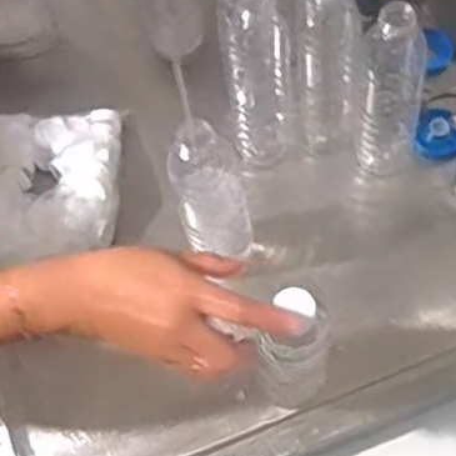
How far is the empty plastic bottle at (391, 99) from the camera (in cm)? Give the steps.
Opposite edges: (398, 0), (386, 177)
Real size ≈ 16.6 cm
Apparent size = √((398 − 386)² + (177 − 0)²) = 177 px
Focal length ≈ 780 px
Depth = focal length × real size ÷ apparent size = 780 × 16.6 ÷ 177 = 73.2 cm
